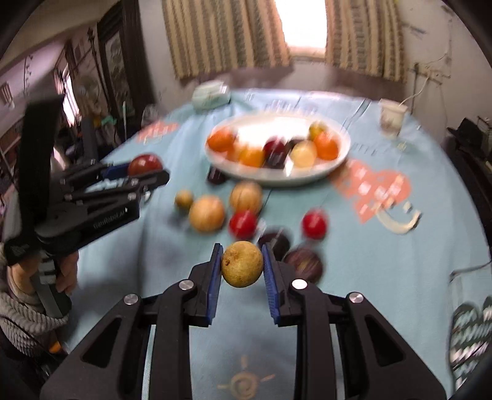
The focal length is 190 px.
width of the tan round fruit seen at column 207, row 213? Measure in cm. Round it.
4
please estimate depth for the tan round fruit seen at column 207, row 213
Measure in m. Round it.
0.21
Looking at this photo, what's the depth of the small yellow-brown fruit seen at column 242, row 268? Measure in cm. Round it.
10
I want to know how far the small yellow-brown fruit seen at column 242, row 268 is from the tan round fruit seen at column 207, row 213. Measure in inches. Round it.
5
